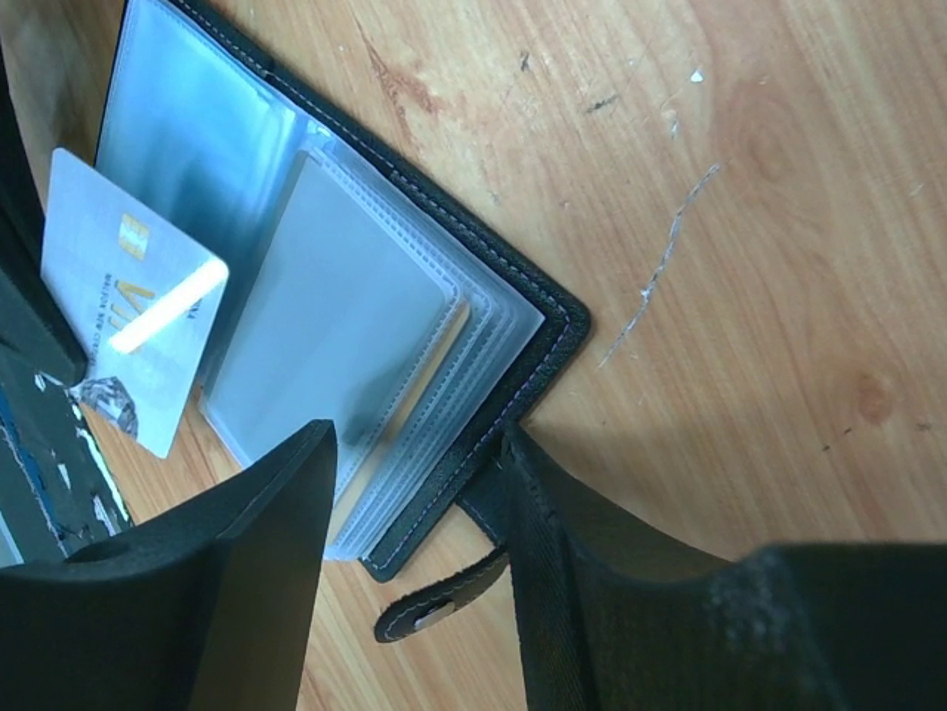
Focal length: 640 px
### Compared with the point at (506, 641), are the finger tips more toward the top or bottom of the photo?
The finger tips are nearer the top of the photo than the point at (506, 641).

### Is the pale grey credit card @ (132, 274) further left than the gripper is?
yes

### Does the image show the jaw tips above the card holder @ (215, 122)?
No.

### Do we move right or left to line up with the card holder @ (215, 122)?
Hmm, left.

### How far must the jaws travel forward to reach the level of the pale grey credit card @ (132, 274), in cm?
4.3 centimeters in the pointing direction.

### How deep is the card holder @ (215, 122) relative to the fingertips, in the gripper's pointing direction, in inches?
Still 2.8 inches.

